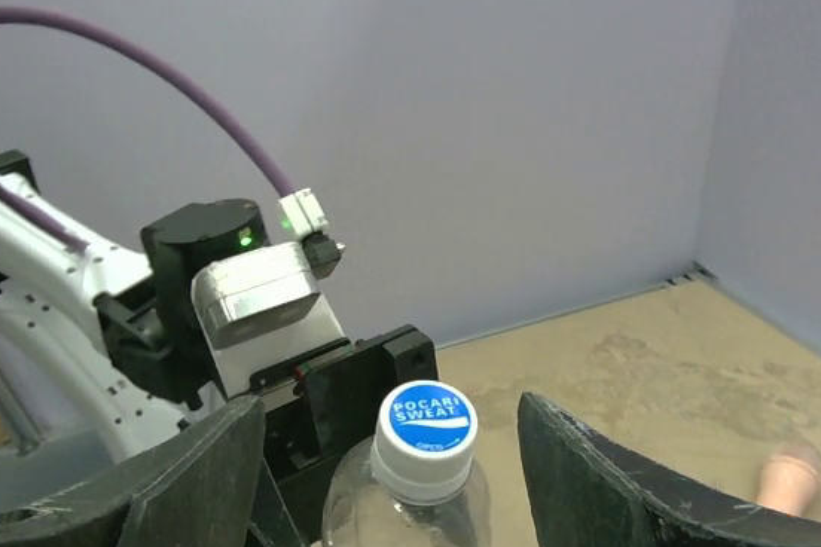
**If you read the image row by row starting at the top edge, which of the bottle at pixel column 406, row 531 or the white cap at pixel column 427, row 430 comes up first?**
The white cap

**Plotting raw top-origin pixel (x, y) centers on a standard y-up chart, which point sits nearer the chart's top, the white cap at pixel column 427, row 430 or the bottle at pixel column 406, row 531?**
The bottle

